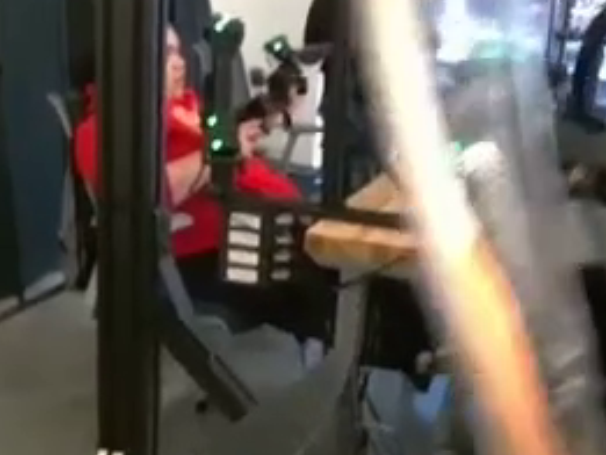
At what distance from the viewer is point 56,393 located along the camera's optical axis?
100.95 inches

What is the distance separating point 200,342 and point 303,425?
0.47 metres

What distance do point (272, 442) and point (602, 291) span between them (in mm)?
130

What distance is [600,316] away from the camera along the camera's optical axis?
0.18 meters

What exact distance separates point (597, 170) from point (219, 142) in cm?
165.4

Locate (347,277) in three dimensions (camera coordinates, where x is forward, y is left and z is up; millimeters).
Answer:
(1565, -94, -103)

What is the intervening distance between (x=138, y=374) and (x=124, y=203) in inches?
4.86

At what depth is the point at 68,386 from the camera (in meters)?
2.60

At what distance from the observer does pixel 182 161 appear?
192.3 cm

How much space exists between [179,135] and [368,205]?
50.9cm

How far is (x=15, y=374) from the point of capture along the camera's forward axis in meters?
2.67

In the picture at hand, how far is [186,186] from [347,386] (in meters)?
1.81

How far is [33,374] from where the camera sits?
2.67 meters

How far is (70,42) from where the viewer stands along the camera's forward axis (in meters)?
3.54

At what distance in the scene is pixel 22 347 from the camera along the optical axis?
288.6cm

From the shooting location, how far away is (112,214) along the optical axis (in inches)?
20.90

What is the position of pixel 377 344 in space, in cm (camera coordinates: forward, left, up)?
(170.3, -17.0, -26.5)

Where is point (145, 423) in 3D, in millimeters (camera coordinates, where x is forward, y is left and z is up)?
(567, 112, -142)
